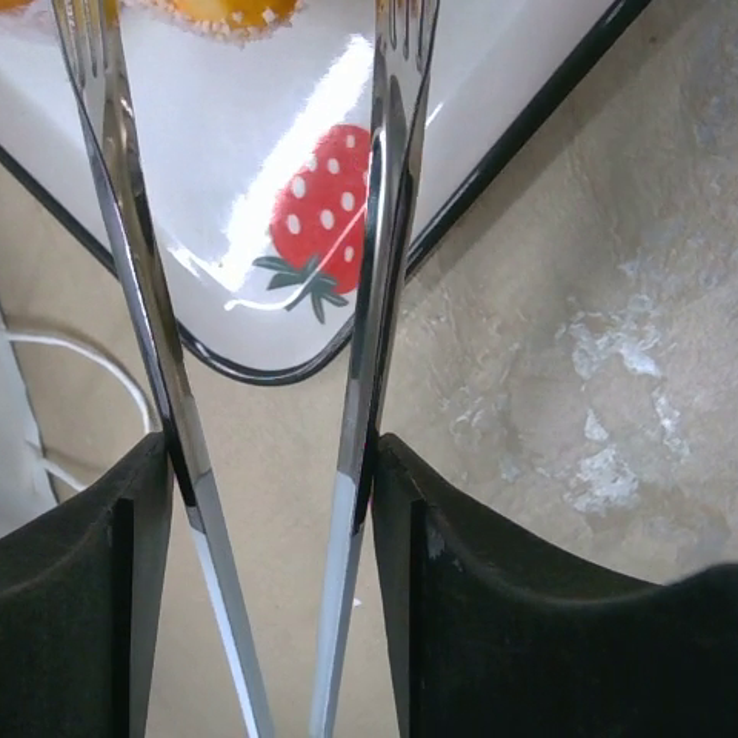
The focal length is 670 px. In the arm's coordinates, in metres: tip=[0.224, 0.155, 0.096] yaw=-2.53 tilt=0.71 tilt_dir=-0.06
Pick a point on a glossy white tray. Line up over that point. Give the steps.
Glossy white tray: at (252, 111)
Where the gripper would land: (425, 325)
Error right in the image ≈ -0.060 m
Error up in the image ≈ 0.062 m
Image right, in the arm's axes = (cos(yaw), sin(yaw)) = (cos(-2.53), sin(-2.53)) = (-0.819, -0.574)
Image up, in the arm's axes = (-sin(yaw), cos(yaw)) = (0.574, -0.819)
Move = error right · image right + error up · image up = -0.060 · (-0.819, -0.574) + 0.062 · (0.574, -0.819) = (0.085, -0.016) m
Target = tip + move = (0.224, 0.155) + (0.085, -0.016) = (0.309, 0.139) m
Length of the move = √(0.085² + (-0.016)²) = 0.086 m
Lined up to begin with (within 0.02 m)? 0.086 ≥ 0.02, so no
